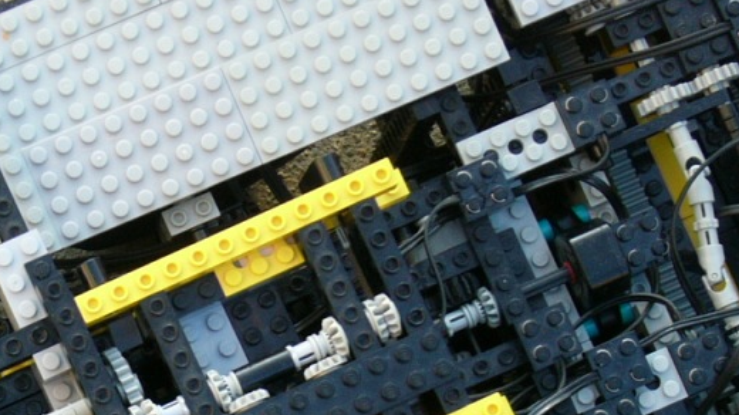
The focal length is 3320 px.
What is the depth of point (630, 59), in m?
0.970
